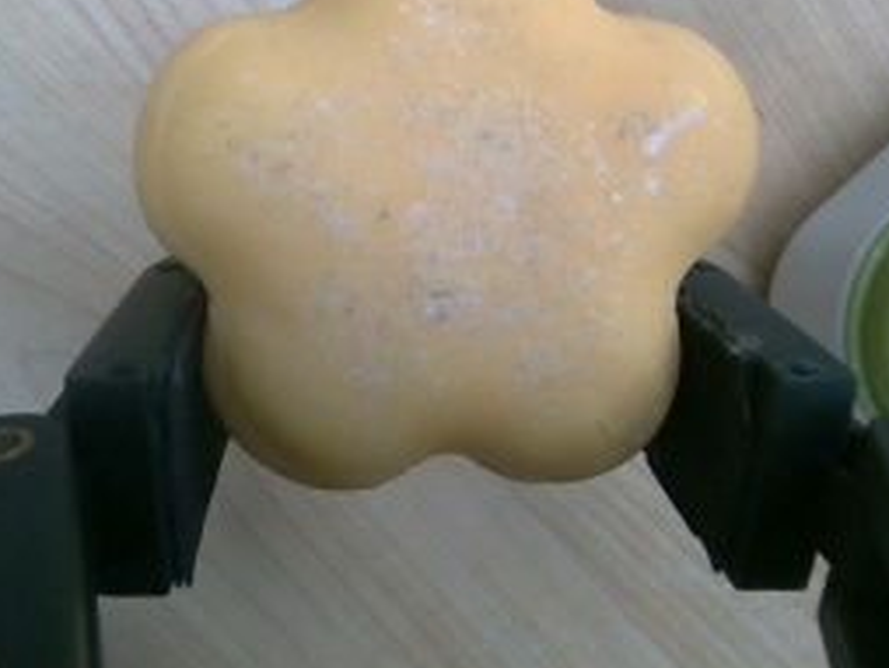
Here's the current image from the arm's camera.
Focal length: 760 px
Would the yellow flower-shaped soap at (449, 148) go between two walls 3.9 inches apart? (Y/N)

Y

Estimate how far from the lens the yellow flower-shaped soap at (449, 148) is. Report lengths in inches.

Looks like 2.8 inches.

